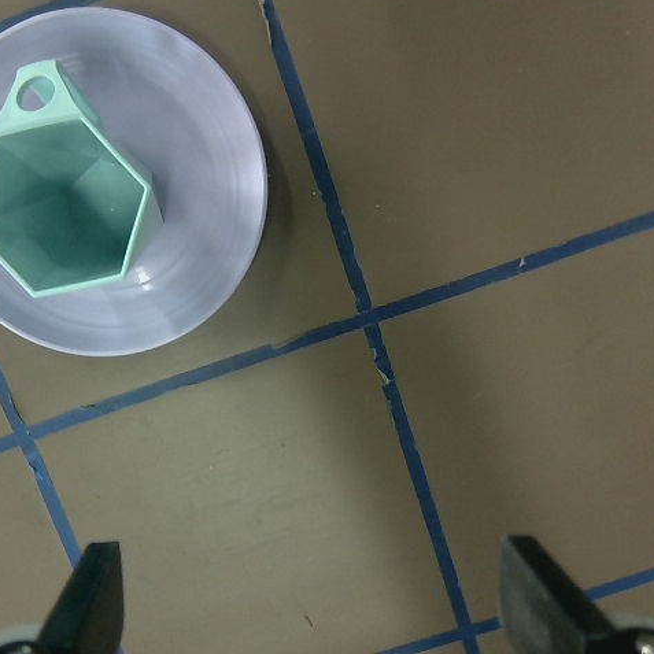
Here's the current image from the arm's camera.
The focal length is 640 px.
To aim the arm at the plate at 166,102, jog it 0.069 metres left and 0.166 metres up.
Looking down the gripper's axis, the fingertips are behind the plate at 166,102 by 0.241 metres.
